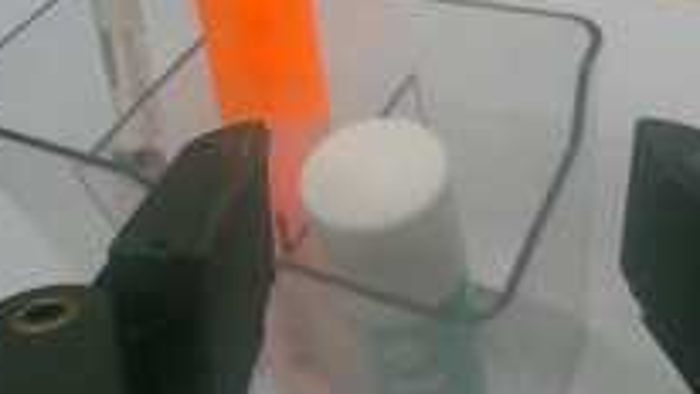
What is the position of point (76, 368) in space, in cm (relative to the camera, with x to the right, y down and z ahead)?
(-2.3, 1.4, 6.4)

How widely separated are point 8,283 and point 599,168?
20.7 centimetres

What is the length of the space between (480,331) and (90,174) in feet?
0.255

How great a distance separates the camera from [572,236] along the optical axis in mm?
149

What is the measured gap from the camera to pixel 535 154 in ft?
0.537

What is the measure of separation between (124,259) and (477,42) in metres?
0.098

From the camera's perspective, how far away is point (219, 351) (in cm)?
7.9

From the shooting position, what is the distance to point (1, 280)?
0.877 feet

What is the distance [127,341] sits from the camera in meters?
0.076

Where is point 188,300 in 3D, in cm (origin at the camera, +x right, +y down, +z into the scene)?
(-1.6, 1.0, 7.4)

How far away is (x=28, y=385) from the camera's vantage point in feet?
0.204

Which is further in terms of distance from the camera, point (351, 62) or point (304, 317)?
point (351, 62)

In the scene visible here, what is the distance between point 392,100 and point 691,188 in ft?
0.311

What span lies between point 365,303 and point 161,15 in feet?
0.336

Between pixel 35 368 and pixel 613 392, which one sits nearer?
pixel 35 368

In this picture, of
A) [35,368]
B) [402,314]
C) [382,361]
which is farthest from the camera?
[382,361]

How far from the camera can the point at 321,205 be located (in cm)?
12.2

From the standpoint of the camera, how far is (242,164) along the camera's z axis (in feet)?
0.301

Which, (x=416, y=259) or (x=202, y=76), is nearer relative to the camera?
(x=416, y=259)

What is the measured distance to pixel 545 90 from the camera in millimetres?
150

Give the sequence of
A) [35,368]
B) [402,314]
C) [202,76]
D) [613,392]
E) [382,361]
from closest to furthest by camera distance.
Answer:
[35,368] → [402,314] → [382,361] → [202,76] → [613,392]

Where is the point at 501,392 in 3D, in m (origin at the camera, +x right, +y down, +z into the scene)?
(0.027, 0.035, 0.133)
